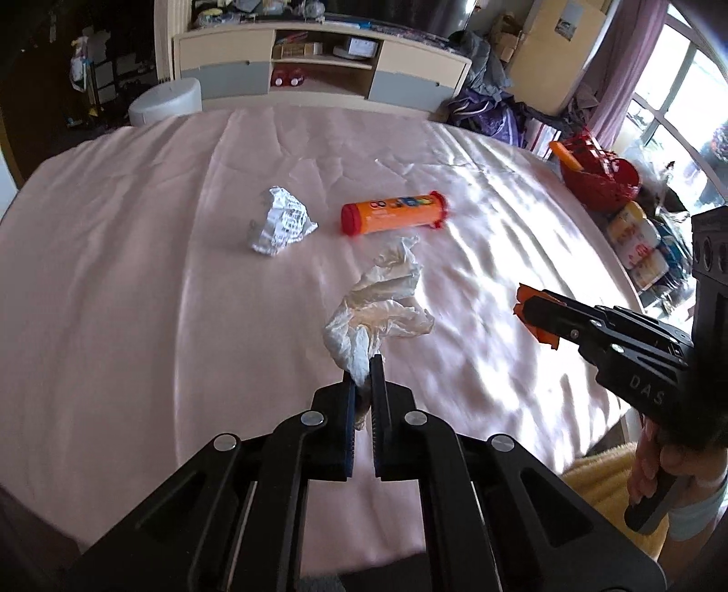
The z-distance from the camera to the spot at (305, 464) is 6 centimeters.
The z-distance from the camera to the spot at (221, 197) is 22 centimeters.
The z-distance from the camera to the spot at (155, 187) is 21 centimeters.
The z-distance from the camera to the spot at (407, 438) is 7 centimeters.
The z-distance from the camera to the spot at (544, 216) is 34 centimeters.
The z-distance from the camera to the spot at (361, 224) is 21 centimeters.
